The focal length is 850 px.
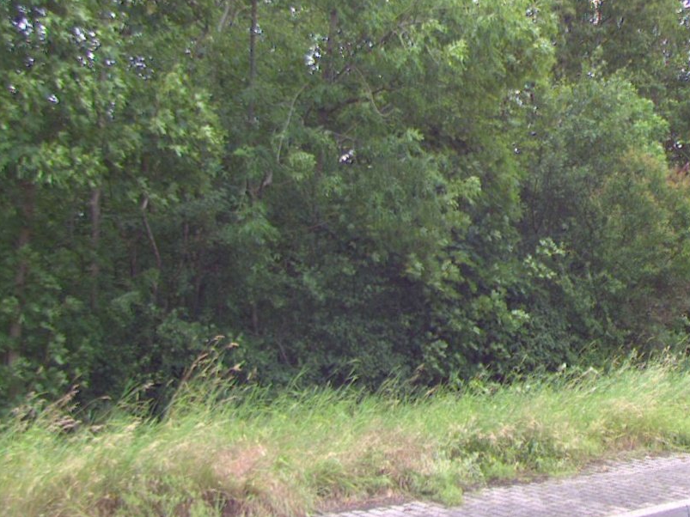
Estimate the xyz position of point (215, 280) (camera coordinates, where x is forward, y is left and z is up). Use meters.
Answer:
(12.87, 1.88, -0.32)

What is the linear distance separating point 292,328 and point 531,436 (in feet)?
22.4

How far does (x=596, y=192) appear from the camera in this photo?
14.7 meters

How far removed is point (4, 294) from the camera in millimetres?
10708

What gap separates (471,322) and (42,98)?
727cm

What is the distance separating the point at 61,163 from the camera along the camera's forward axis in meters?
9.08

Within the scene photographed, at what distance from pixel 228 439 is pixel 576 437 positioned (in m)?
2.94

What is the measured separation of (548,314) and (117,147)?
8333 millimetres

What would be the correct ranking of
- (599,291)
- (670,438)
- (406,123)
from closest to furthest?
(670,438), (406,123), (599,291)

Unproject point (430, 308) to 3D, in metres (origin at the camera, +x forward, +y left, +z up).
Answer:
(13.86, -1.42, -0.80)

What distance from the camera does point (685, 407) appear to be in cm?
843

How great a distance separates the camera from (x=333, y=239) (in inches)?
500

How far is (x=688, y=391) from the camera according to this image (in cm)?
947

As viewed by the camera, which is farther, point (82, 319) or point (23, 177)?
point (82, 319)

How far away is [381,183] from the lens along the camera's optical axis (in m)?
12.9

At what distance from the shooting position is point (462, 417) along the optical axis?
7.66m

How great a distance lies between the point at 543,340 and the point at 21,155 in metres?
9.07

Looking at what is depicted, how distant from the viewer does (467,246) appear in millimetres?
13860

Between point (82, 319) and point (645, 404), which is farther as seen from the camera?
point (82, 319)

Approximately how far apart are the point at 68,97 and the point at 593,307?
1019 centimetres

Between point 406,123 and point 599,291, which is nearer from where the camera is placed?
point 406,123

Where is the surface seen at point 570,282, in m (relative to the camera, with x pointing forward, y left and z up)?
(14.80, -4.00, -0.42)

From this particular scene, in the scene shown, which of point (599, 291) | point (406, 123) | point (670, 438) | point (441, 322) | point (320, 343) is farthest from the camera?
point (599, 291)
